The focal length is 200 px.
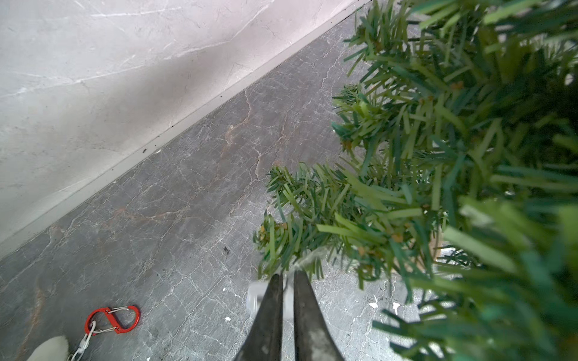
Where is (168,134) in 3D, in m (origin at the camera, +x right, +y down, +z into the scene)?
(-0.183, -0.054, 0.307)

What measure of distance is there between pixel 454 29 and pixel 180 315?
0.296 meters

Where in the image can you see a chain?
[114, 318]

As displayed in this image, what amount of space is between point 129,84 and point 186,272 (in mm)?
227

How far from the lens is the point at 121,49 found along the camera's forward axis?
225 millimetres

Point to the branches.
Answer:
(453, 156)

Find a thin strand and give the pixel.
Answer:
(308,257)

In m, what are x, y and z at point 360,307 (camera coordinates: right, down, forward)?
(0.080, 0.140, 0.224)

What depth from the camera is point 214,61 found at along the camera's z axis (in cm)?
31.7

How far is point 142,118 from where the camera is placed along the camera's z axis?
0.289 m

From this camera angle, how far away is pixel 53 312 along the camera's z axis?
210mm

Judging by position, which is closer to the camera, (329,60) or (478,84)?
(478,84)

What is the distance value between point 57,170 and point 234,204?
22.2 cm

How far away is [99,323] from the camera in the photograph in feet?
0.681

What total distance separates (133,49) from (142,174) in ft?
0.476

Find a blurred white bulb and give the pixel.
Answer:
(255, 296)

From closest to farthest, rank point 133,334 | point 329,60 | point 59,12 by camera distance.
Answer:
point 59,12 → point 133,334 → point 329,60

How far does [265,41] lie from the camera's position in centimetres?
36.4

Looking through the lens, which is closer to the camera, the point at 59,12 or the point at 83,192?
the point at 59,12

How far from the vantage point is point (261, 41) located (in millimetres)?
357

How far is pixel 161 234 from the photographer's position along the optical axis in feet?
0.809
